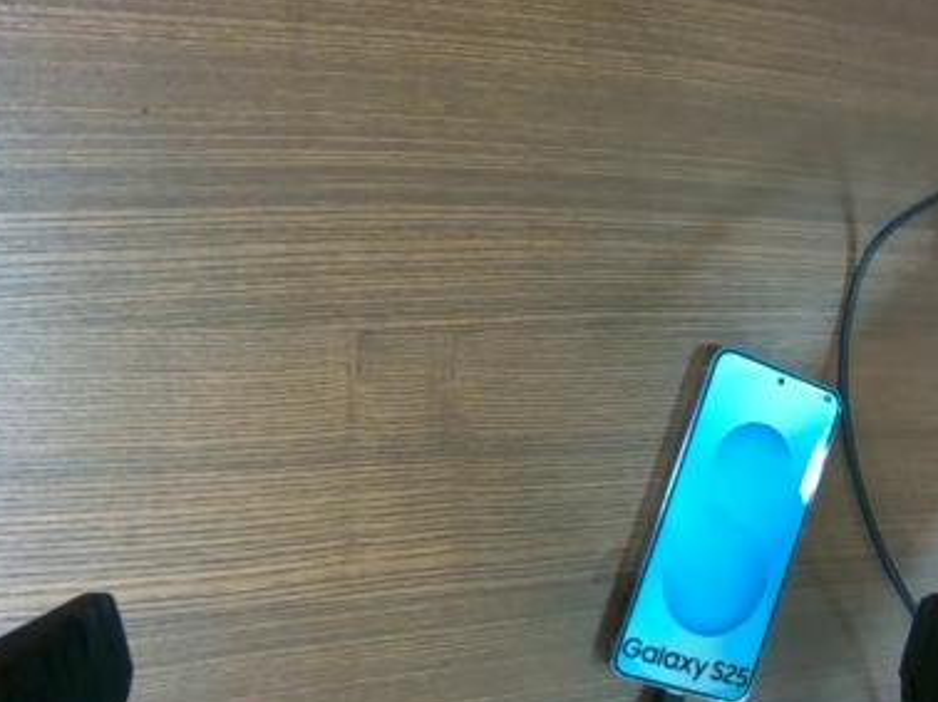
Operator: Would the phone mostly fit inside a crop of the image's left half?
Robot: no
Operator: If the photo were flipped vertically, which side would the phone be on, left or right?
Robot: right
